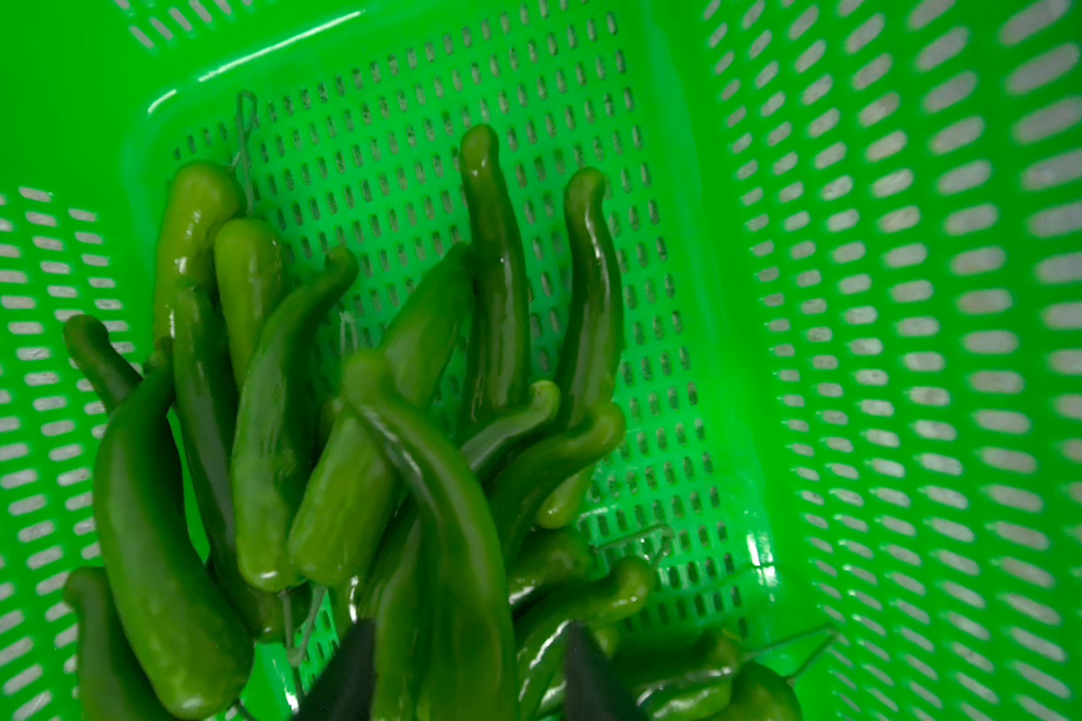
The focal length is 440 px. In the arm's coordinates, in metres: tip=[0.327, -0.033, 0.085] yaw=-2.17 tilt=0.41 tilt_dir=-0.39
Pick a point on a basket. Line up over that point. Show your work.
Basket: at (897, 339)
Going straight down, the gripper lands at: (500, 528)
Gap right in the image: about 0.091 m
Gap up in the image: about 0.061 m
Image right, in the arm's axes = (cos(yaw), sin(yaw)) = (cos(-2.17), sin(-2.17)) = (-0.564, -0.826)
Image up, in the arm's axes = (-sin(yaw), cos(yaw)) = (0.826, -0.564)
Move = gap right * image right + gap up * image up = 0.091 * (-0.564, -0.826) + 0.061 * (0.826, -0.564) = (-0.001, -0.110) m
Goal = tip + move = (0.327, -0.033) + (-0.001, -0.110) = (0.326, -0.143) m
Distance to move = sqrt((-0.001)^2 + (-0.110)^2) = 0.110 m
Lined up before the move (within 0.02 m)? 0.110 >= 0.02, so no
